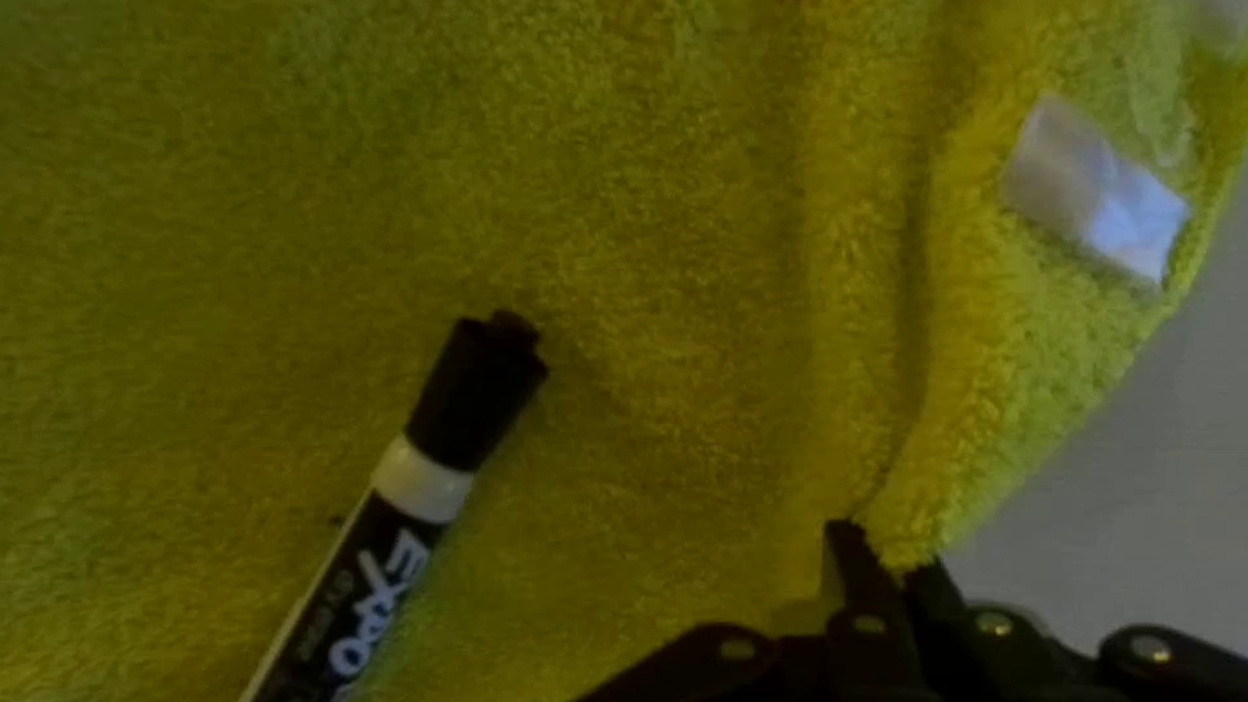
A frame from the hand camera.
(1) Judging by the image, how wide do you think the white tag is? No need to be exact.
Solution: 16 mm
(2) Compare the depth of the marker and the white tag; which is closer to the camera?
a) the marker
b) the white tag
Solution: b
